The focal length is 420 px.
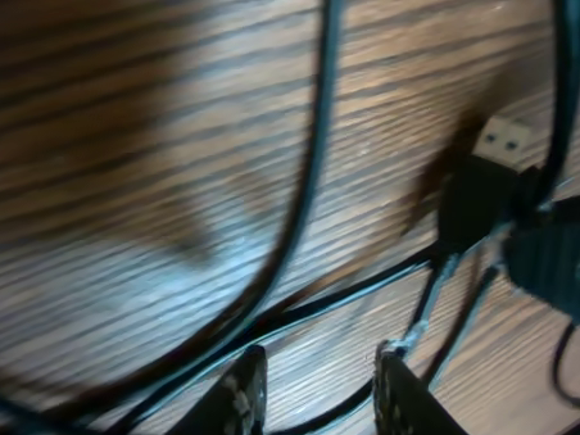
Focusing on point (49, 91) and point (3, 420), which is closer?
point (49, 91)

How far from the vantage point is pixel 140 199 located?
0.305 feet

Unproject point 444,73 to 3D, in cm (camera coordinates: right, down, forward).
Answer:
(4.0, -3.7, 10.4)

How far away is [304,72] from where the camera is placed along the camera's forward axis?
0.299ft

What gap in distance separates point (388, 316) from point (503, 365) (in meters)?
0.099

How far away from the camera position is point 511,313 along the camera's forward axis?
0.178m

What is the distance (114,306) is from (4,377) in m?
0.030

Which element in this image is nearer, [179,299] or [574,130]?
[179,299]

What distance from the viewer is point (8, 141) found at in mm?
79

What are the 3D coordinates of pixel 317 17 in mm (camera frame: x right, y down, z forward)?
(6, -41, 86)

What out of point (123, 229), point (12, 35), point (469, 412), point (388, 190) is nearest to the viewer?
point (12, 35)

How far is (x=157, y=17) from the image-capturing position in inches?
3.04

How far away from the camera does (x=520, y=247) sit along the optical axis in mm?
91

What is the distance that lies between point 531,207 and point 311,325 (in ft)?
0.244

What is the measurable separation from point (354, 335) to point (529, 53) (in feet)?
0.338

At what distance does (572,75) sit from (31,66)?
13.8cm

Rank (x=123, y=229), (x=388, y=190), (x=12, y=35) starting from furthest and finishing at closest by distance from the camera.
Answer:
(x=388, y=190)
(x=123, y=229)
(x=12, y=35)

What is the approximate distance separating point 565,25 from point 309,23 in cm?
7.7

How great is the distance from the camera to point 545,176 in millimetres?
135

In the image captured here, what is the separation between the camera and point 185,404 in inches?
5.14

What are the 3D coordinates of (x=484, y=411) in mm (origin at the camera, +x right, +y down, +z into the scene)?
(108, 108, 221)

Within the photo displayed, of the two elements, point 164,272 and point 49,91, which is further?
point 164,272

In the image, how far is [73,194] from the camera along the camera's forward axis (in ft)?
0.287
